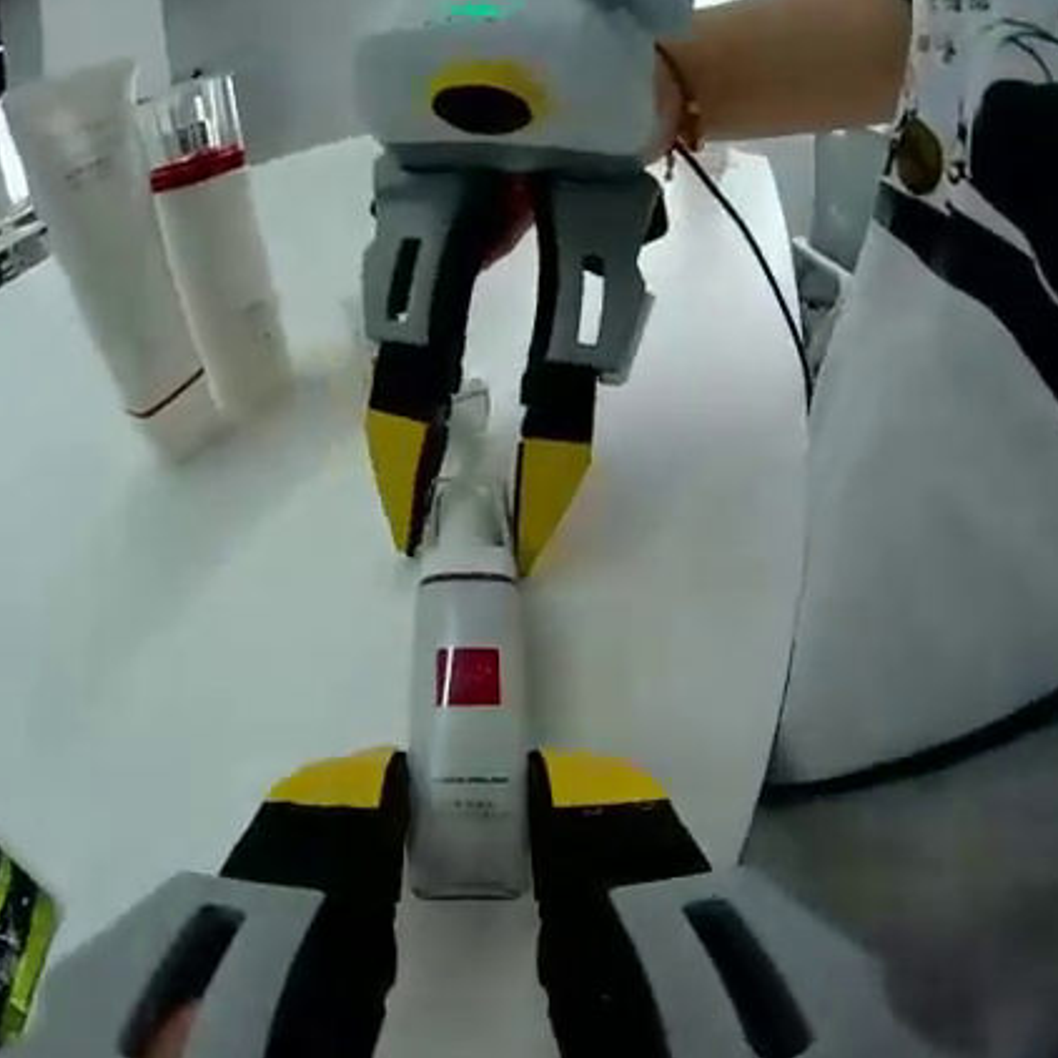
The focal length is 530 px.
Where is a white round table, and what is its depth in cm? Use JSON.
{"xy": [81, 605], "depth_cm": 17.2}
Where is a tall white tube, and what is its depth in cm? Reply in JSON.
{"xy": [106, 226], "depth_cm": 14.8}
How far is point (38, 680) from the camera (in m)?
0.147
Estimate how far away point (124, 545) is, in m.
0.193
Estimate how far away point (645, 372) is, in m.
0.261
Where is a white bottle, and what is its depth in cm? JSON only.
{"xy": [465, 715], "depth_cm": 11.4}
